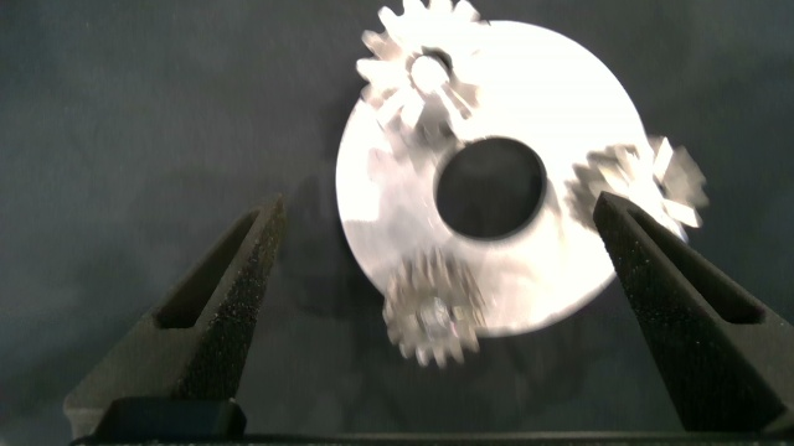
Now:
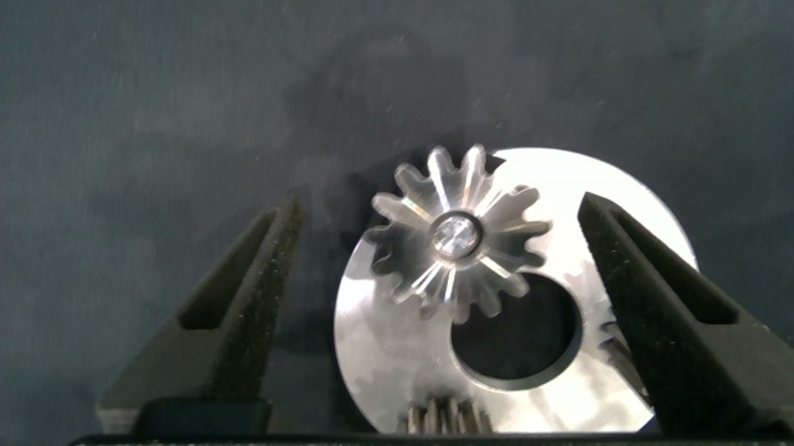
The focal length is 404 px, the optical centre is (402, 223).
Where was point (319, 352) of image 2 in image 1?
[324, 217]
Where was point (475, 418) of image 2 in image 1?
[457, 266]
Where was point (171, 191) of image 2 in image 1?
[201, 74]
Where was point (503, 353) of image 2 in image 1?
[481, 213]
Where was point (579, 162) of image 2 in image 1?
[536, 31]
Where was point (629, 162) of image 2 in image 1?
[580, 37]
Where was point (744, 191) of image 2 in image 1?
[681, 60]
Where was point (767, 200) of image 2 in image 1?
[700, 67]
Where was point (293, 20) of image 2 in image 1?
out of view
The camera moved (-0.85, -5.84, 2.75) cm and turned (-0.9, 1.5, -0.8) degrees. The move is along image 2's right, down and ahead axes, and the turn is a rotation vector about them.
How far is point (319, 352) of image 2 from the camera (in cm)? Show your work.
In image 1: (324, 217)
Lens distortion: small
With the camera's turn undone = (324, 217) rotated by (0.9, -1.5, 0.8) degrees = (313, 209)
Disparity in y = 209 − 352 = -143 px
Pixels from centre = 209 − 223 = -14 px
Depth = (focal length × move down − pixels from centre × move ahead) ÷ disparity = (404 × (-5.84) − (-14) × 2.75) ÷ (-143) = (-2359.36 − (-38.5)) ÷ (-143) = -2320.86 ÷ (-143) = 16.2 cm
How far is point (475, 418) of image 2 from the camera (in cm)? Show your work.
In image 1: (457, 266)
Lens distortion: small
With the camera's turn undone = (457, 266) rotated by (0.9, -1.5, 0.8) degrees = (446, 260)
Disparity in y = 260 − 418 = -158 px
Pixels from centre = 260 − 223 = 37 px
Depth = (focal length × move down − pixels from centre × move ahead) ÷ disparity = (404 × (-5.84) − 37 × 2.75) ÷ (-158) = (-2359.36 − 101.75) ÷ (-158) = -2461.11 ÷ (-158) = 15.6 cm
